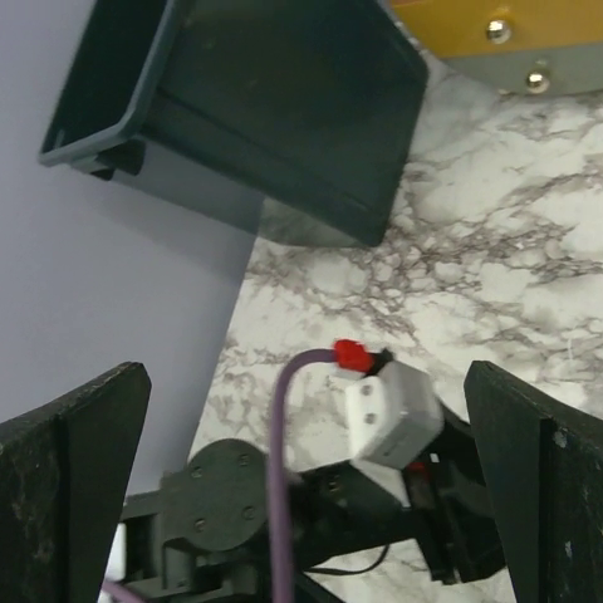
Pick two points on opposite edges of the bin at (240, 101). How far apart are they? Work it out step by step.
Physical size ≈ 40.7 cm
Opposite edges: (79, 48), (408, 144)
Size in pixels = √((408 − 79)² + (144 − 48)²) = 343 px
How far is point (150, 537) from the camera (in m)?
0.34
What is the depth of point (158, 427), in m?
0.85
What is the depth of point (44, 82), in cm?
69.1
